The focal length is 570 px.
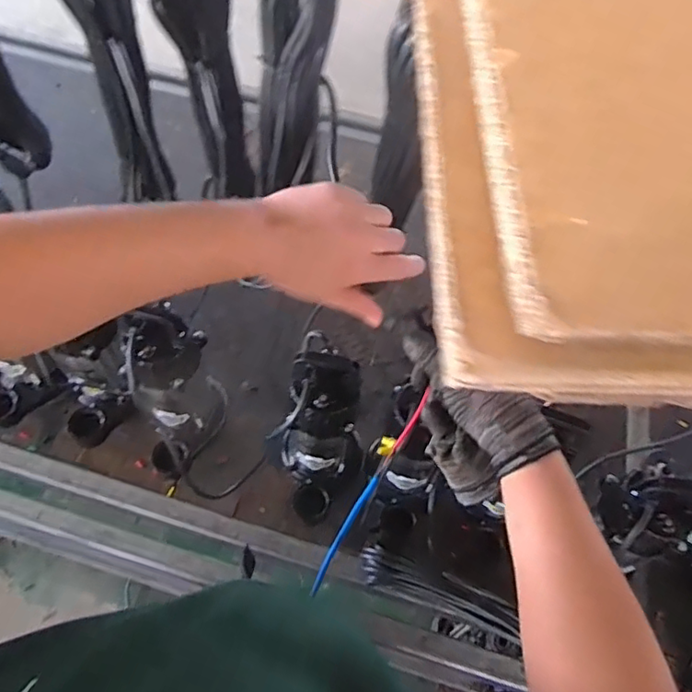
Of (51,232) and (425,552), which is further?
(425,552)

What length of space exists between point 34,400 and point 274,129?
619 millimetres

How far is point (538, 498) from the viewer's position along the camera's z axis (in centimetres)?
46.5

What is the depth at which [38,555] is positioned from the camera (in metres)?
1.550

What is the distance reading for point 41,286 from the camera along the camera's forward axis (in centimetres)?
36.9

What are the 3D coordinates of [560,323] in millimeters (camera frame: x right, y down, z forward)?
(52, -5, 139)

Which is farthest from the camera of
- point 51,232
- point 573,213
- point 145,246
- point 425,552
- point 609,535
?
point 425,552

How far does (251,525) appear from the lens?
884mm

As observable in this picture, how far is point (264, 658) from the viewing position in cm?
37.5

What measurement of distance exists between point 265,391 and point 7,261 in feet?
2.213

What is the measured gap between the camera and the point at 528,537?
1.526 feet

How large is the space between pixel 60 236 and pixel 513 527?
40.7 centimetres

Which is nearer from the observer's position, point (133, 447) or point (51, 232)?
point (51, 232)

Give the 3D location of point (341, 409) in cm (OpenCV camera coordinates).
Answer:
(-0.5, 7.8, 70.7)

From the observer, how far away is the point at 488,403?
48.2cm

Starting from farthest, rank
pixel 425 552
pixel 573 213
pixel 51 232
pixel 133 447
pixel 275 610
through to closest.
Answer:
pixel 133 447, pixel 425 552, pixel 275 610, pixel 51 232, pixel 573 213

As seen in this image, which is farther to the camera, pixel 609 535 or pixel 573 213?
pixel 609 535

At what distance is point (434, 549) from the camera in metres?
0.829

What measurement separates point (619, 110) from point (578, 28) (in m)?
0.034

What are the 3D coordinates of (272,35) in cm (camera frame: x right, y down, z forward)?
(-6.2, -26.2, 48.4)

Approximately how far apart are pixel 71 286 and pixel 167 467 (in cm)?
49.6

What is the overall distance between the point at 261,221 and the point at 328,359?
0.242 meters

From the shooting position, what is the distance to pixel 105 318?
425 mm
